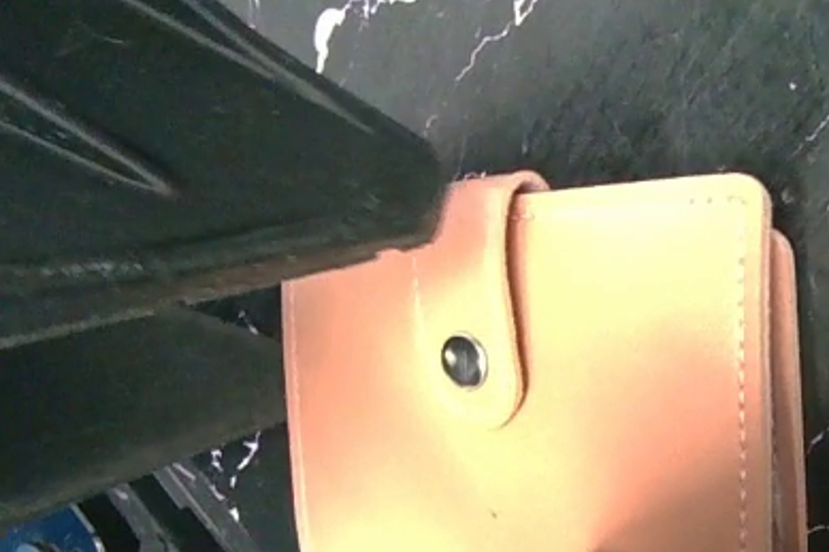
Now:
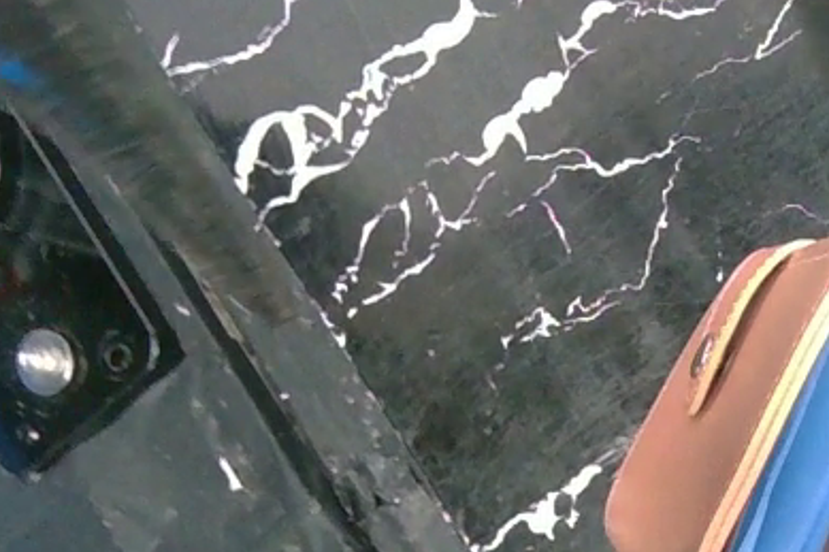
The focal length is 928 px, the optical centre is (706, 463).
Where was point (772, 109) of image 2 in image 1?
[556, 97]
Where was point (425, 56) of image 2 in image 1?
hidden
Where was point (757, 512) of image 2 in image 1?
moved
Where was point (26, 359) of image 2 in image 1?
out of view
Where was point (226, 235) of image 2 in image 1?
moved
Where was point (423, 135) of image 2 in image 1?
hidden
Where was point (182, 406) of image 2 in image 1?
out of view
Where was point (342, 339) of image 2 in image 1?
[236, 512]
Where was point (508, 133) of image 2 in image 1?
hidden
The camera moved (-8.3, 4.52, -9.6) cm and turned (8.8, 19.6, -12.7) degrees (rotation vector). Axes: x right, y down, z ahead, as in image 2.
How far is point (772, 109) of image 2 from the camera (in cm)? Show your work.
Same point in image 1: (556, 97)
Lens distortion: small
Corrected for the turn = (556, 97) rotated by (-8.8, -19.6, 12.7) degrees = (295, 163)
Disparity in x = 295 - 772 = -477 px
Pixels from centre = 295 - 706 = -411 px
Depth = (focal length * move right - pixels from centre * move ahead) / disparity = (928 * (-8.3) - (-411) * (-9.6)) / (-477) = (-7702.4 - 3945.6) / (-477) = -11648 / (-477) = 24.4 cm
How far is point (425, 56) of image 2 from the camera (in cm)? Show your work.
Same point in image 1: hidden, so can't triangulate
Estimated depth ~ 26.3 cm
